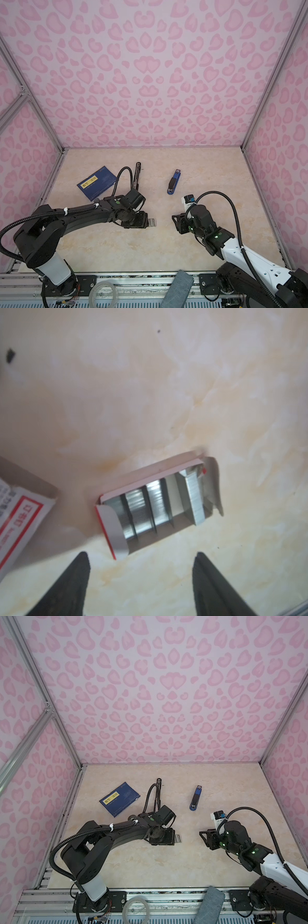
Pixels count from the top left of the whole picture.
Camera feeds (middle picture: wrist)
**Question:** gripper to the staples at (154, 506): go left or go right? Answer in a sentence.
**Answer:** That's right.

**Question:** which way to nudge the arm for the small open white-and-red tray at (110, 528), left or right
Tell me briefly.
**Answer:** Left, no doubt.

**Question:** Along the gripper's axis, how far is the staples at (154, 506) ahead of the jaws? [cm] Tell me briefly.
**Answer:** The staples at (154, 506): 2.9 cm.

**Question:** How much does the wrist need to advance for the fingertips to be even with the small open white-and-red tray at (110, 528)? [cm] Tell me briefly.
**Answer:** About 1.8 cm, forward only.

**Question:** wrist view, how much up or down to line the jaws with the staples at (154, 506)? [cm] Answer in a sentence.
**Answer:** Move 1.1 cm up.

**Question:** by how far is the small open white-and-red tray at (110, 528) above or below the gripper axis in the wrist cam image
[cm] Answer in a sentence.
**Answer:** I'd say 0.5 cm up.

